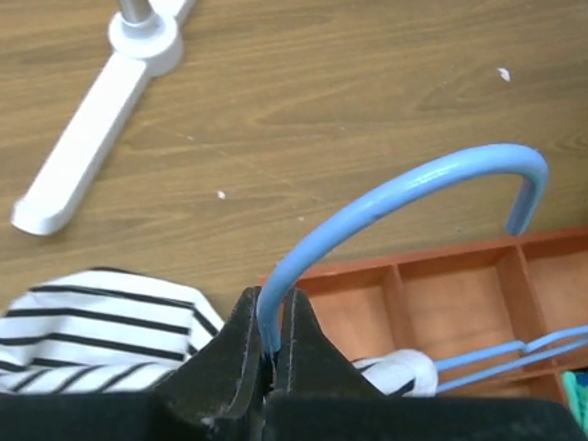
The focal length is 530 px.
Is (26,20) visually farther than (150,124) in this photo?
Yes

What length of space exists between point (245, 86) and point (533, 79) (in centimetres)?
25.1

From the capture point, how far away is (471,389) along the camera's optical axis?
33.3 centimetres

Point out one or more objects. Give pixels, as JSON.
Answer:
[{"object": "light-blue hanger", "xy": [402, 197]}]

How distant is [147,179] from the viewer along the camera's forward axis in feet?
1.36

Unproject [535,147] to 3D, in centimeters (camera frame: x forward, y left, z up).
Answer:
(43.0, -19.9, 6.0)

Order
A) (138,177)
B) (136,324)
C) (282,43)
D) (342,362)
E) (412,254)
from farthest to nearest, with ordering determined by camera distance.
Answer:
1. (282,43)
2. (138,177)
3. (136,324)
4. (412,254)
5. (342,362)

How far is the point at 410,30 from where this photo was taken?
1.555 feet

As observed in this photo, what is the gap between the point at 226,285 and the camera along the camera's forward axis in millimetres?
384

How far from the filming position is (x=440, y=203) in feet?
1.35

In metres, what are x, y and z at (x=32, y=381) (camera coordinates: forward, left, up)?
(0.328, 0.165, -0.102)

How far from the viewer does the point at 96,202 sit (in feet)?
1.34

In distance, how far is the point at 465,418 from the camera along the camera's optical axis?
0.107 ft

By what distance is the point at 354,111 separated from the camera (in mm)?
441

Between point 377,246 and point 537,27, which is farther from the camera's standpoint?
point 537,27

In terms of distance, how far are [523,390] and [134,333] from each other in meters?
0.27

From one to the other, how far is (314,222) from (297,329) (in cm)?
29.5

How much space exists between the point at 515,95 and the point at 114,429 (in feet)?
1.57
